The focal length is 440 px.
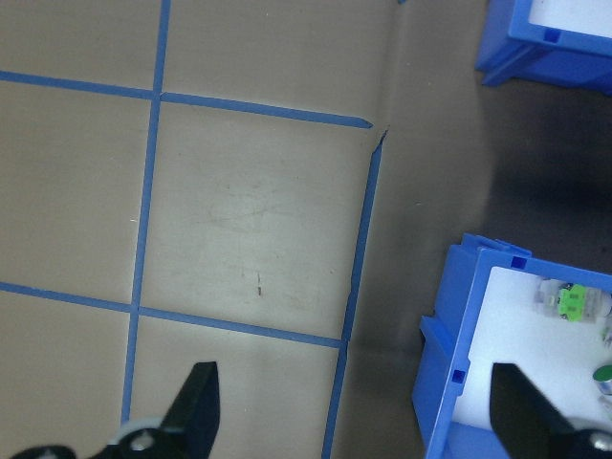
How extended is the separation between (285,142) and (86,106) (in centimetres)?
21.4

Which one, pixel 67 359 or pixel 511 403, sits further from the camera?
pixel 67 359

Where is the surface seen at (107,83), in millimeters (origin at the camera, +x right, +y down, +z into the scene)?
(-210, -152, 459)

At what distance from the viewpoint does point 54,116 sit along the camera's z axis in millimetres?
468

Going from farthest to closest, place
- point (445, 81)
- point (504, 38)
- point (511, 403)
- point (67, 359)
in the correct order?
1. point (67, 359)
2. point (445, 81)
3. point (504, 38)
4. point (511, 403)

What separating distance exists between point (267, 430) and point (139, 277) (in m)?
0.219

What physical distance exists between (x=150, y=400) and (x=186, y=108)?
32.3 centimetres

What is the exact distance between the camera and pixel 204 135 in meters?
0.456

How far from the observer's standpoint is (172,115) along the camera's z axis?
457 mm

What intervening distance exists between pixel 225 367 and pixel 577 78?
1.467ft

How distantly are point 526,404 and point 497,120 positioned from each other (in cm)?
37.1

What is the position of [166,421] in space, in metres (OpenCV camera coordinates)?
(-0.035, 0.047, 0.109)

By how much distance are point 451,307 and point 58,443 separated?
0.471 meters

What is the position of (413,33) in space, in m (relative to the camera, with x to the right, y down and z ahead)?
(0.100, -0.189, 0.426)

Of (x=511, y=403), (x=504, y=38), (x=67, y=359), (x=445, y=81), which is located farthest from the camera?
(x=67, y=359)

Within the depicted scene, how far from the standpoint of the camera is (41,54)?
18.18 inches

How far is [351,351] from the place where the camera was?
1.537 ft

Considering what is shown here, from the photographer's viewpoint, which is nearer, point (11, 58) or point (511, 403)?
point (511, 403)

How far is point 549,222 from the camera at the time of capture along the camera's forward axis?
1.430ft

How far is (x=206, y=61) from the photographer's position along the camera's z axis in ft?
1.468

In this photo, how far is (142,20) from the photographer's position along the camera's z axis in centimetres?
44.8

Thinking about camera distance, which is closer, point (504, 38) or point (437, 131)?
point (504, 38)

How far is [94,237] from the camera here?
0.480m
